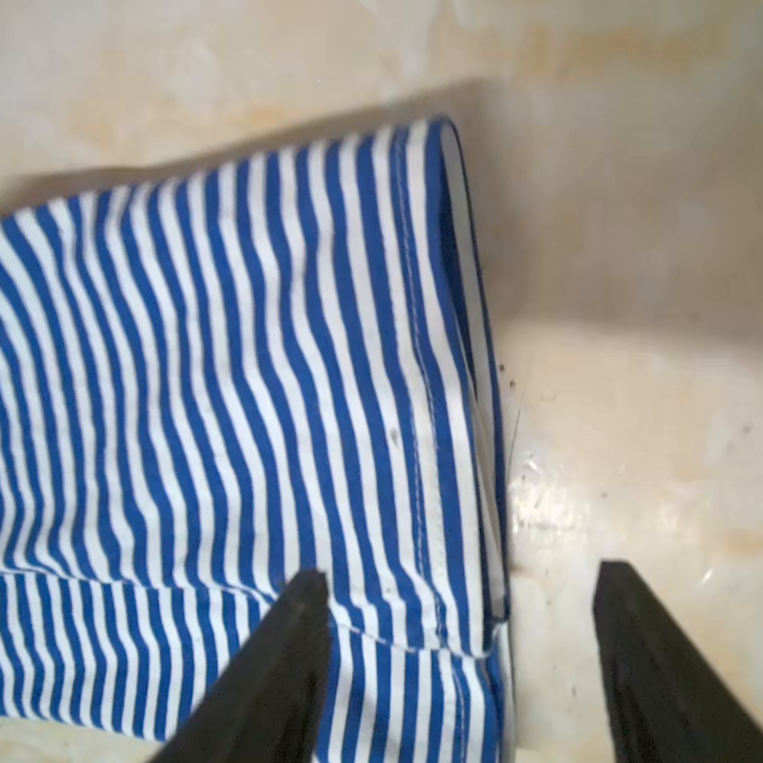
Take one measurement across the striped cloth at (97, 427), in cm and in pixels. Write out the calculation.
Actual size: about 18.5 cm
Edges: (91, 194), (105, 728)
Size in pixels = sqrt((105 - 91)^2 + (728 - 194)^2) = 534 px
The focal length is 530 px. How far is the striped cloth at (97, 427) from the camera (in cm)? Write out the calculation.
Distance from the camera = focal length * actual size / size in pixels = 530 * 18.5 / 534 = 18.4 cm
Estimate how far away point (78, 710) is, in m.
0.199
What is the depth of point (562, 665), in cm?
16.7
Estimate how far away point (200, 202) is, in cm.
14.7
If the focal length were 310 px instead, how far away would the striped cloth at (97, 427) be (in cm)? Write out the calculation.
Distance from the camera = focal length * actual size / size in pixels = 310 * 18.5 / 534 = 10.7 cm
